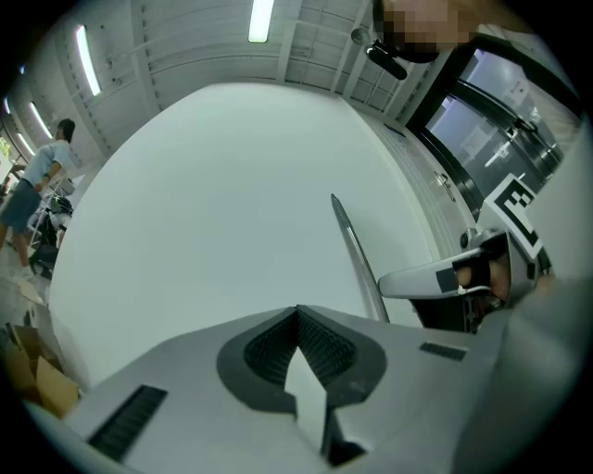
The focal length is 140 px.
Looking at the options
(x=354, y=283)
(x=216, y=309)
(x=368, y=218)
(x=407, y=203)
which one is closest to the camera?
(x=216, y=309)

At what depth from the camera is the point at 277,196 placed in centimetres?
35.3

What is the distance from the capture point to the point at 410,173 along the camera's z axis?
2.453 ft

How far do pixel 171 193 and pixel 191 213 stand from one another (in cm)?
10.7

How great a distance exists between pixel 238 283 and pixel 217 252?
81mm

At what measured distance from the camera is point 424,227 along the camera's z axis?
481 millimetres

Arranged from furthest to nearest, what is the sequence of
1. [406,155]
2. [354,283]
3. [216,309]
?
[406,155] > [354,283] > [216,309]

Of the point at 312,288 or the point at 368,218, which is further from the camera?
the point at 368,218

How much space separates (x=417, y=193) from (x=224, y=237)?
3.089ft

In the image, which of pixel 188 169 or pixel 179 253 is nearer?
pixel 179 253

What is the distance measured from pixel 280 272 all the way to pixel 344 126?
946 millimetres

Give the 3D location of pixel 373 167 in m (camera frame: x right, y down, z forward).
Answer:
(0.344, -0.321, 0.550)

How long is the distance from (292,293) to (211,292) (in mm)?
156

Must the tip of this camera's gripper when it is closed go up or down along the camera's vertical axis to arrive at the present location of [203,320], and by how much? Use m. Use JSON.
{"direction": "down", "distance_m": 0.102}

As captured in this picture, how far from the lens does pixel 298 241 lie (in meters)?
0.312

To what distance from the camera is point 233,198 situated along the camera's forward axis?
0.325 m

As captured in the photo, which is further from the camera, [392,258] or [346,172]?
[346,172]

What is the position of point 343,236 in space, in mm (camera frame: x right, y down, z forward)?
(115, -3, 344)

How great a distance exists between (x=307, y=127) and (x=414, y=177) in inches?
30.33

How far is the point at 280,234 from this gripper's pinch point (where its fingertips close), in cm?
21.4

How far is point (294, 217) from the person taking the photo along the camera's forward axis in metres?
0.337

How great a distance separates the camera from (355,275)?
0.308 metres

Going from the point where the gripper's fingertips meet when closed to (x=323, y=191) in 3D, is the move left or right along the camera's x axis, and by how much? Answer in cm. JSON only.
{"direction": "right", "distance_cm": 6.9}

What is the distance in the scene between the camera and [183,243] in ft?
0.842

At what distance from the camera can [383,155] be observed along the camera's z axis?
656 millimetres

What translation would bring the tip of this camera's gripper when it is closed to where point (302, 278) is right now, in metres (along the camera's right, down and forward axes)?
(0.001, 0.030, 0.169)

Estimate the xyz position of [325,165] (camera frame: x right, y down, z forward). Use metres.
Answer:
(0.098, -0.257, 0.458)
